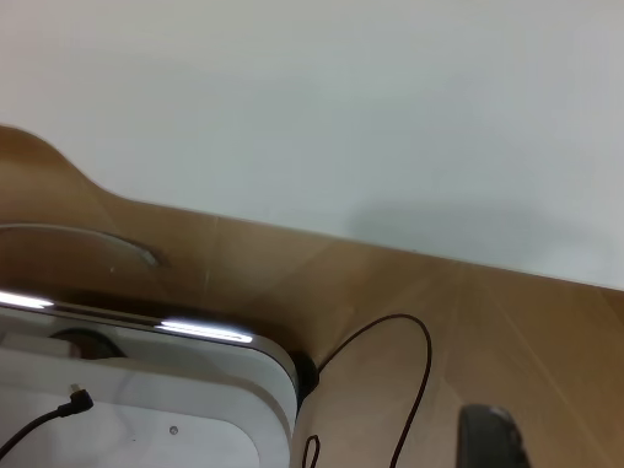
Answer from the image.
From this vantage point, how far off is the white rounded box located at (124, 432)?
[A] 0.42 metres [B] 0.80 metres
[B] 0.80 metres
Camera distance of the point at (503, 108)?
[A] 0.40 metres [B] 0.12 metres [C] 0.21 metres
[A] 0.40 metres
what depth is the point at (296, 262) at
[A] 1.31 metres [B] 0.63 metres [C] 0.91 metres [D] 0.44 metres
[A] 1.31 metres
Which is closer: the point at (133, 269), the point at (54, 394)?
[A] the point at (133, 269) [B] the point at (54, 394)
[B] the point at (54, 394)
What depth would a depth sensor at the camera report for the point at (358, 351)?
[A] 1.32 metres [B] 2.28 metres [C] 3.92 metres
[A] 1.32 metres
